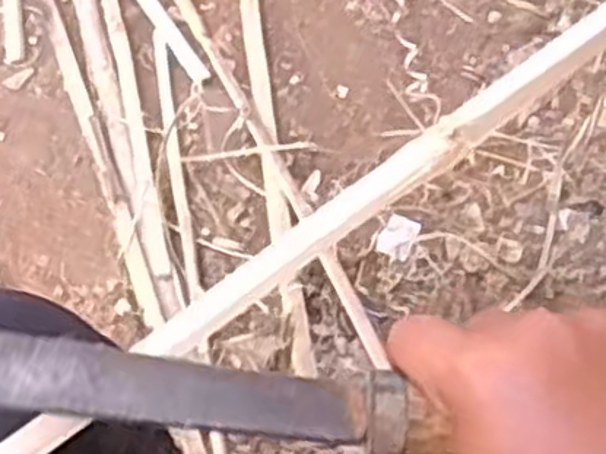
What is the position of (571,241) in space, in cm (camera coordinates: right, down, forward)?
(26.2, 1.3, 99.7)

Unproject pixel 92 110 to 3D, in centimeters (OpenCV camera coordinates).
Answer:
(-23.0, -12.7, 105.3)

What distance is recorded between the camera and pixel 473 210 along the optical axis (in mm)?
1015

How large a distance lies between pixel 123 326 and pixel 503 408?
63.6cm

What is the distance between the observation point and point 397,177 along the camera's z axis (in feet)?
1.32

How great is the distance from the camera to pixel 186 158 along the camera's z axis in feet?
3.33

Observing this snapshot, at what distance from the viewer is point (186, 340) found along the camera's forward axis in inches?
15.21

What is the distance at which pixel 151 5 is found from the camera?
3.762 feet

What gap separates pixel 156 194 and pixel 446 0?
1.501 feet

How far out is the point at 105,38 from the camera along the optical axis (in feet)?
3.65

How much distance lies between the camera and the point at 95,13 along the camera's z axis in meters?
1.14

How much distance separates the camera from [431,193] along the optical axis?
102.2cm

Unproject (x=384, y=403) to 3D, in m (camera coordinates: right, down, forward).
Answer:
(0.029, 0.063, 0.364)

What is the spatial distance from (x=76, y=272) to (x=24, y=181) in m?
0.13

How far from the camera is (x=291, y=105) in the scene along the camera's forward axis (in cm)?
108.4

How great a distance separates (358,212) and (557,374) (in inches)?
3.96
